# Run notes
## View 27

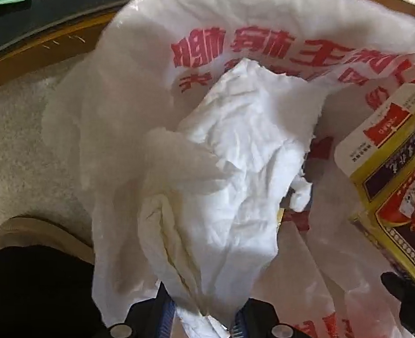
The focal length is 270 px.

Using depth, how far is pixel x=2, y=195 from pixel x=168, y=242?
roughly 35.0 centimeters

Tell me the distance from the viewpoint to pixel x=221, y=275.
Close to 8.6 centimeters.

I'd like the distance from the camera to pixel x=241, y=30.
It's about 13.5 centimeters away.

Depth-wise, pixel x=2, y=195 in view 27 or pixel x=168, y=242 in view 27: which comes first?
pixel x=168, y=242 in view 27

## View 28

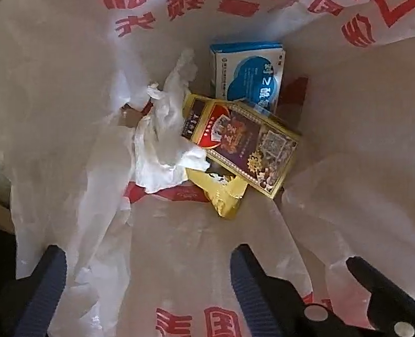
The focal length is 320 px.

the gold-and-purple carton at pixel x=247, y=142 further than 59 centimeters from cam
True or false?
false

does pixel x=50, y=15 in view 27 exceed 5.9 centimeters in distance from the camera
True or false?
true

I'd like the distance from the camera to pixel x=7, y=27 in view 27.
It's 11.8 centimeters away.

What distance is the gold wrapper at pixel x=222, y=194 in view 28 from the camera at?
About 27.3 centimeters from the camera.

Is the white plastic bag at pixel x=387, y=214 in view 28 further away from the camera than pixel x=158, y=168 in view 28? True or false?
false

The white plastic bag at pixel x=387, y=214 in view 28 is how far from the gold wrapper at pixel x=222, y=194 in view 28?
Around 13.7 centimeters.

